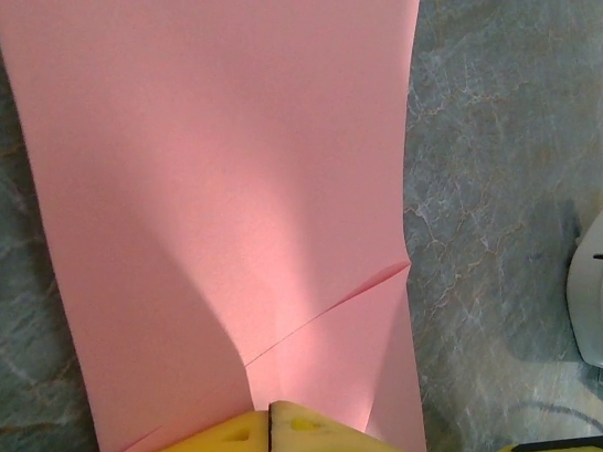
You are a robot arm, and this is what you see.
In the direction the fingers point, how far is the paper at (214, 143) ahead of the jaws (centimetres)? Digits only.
1.8
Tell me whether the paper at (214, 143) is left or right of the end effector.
left
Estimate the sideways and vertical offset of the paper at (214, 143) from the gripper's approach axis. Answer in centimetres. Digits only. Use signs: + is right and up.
[-1.3, 5.7]
